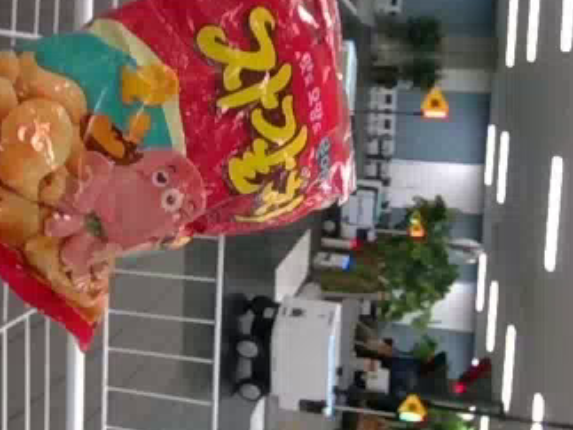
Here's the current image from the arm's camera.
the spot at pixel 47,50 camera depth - 302 millimetres.
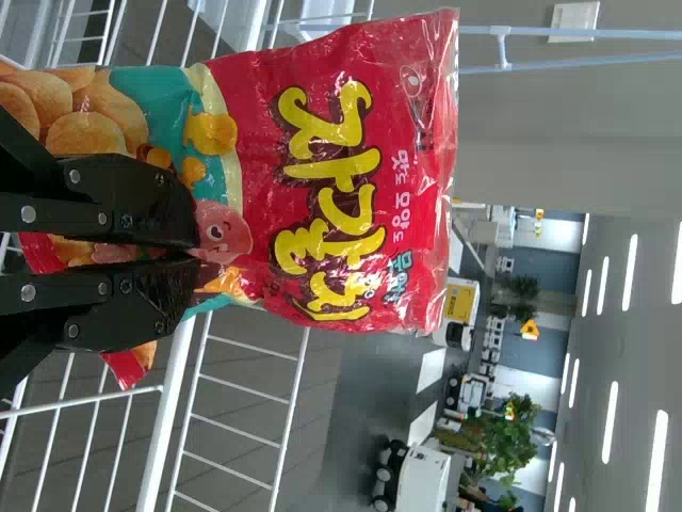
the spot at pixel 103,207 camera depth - 131 millimetres.
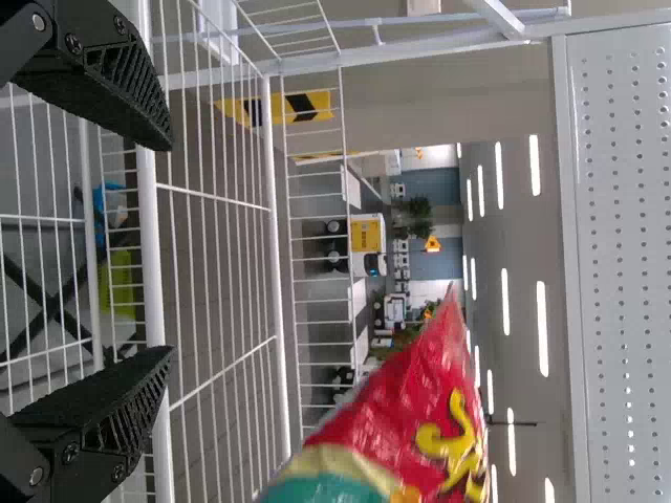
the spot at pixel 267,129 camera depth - 530 millimetres.
